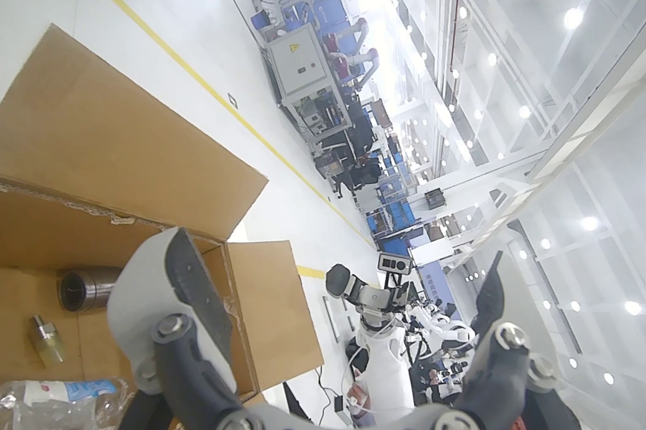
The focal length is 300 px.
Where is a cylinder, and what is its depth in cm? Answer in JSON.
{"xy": [84, 289], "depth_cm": 34.1}
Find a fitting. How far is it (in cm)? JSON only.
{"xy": [48, 340], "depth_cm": 31.0}
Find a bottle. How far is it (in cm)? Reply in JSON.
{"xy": [46, 412], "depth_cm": 26.2}
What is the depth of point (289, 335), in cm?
48.1
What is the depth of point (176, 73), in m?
1.96
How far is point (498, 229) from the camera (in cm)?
878.7
